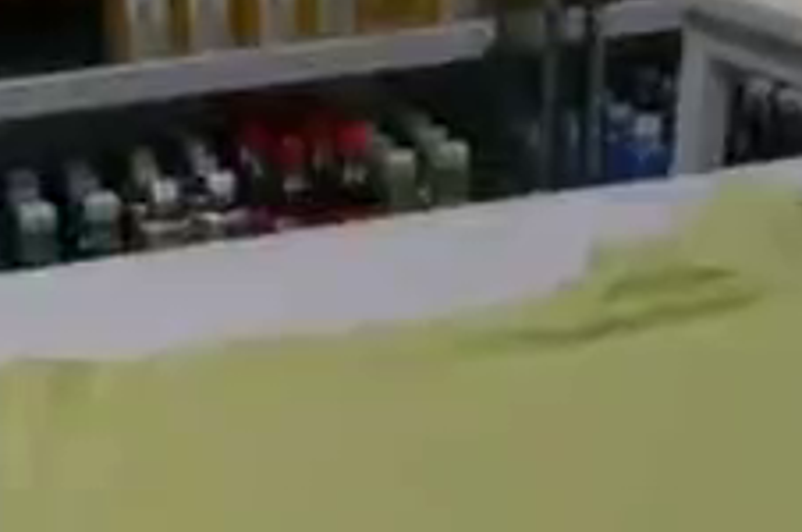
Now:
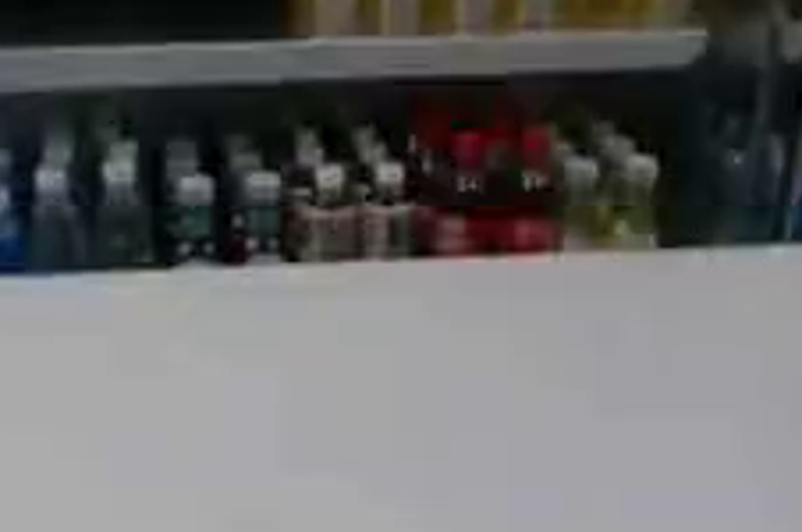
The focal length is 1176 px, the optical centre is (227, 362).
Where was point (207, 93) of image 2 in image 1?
[41, 124]
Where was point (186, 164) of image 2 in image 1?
[27, 194]
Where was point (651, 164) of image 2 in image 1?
[463, 149]
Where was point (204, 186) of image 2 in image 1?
[46, 212]
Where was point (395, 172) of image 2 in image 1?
[227, 180]
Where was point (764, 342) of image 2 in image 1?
[489, 282]
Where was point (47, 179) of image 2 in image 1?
out of view
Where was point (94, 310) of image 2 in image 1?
out of view
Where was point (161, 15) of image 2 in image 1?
out of view
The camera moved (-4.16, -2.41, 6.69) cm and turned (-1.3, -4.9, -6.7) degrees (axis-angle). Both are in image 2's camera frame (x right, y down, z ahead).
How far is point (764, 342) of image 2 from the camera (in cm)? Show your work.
In image 1: (489, 282)
Lens distortion: small
Corrected for the turn = (489, 282) rotated by (1.3, 4.9, 6.7) degrees = (607, 291)
Disparity in x = 607 - 764 = -157 px
Pixels from centre = 607 - 227 = 380 px
Depth = (focal length * move right - pixels from centre * move ahead) / disparity = (1176 * (-4.16) - 380 * 6.69) / (-157) = (-4892.16 - 2542.2) / (-157) = -7434.36 / (-157) = 47.4 cm
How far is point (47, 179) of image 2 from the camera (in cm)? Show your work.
In image 1: out of view, so can't triangulate
Depth: about 121.9 cm
